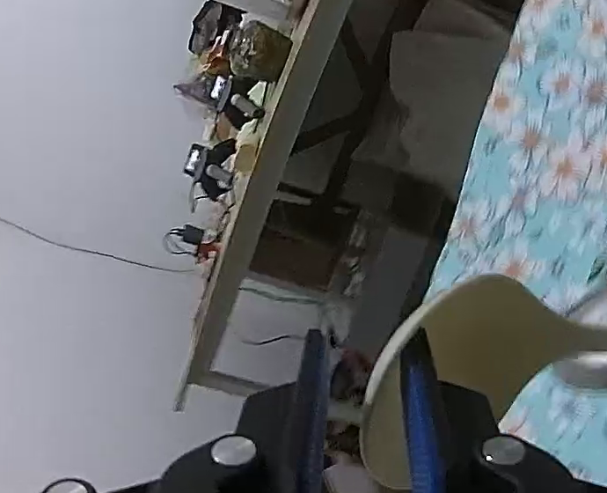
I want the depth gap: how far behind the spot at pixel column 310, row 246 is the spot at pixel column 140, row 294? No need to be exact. 0.6 meters
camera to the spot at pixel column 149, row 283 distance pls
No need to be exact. 2.4 meters
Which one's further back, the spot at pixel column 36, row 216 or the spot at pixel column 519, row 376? the spot at pixel column 36, row 216
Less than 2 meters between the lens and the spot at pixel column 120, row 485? yep
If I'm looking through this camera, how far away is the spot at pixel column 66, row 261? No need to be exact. 2.3 meters
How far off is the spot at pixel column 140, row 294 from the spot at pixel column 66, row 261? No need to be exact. 0.4 meters
